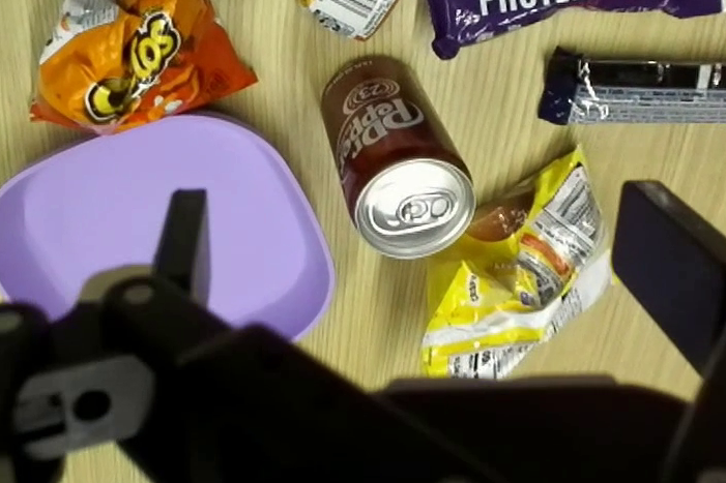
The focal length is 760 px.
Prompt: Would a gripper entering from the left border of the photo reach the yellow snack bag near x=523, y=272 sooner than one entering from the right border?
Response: no

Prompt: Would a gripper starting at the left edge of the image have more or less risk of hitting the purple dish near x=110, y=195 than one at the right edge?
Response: more

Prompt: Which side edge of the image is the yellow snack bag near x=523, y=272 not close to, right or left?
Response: left

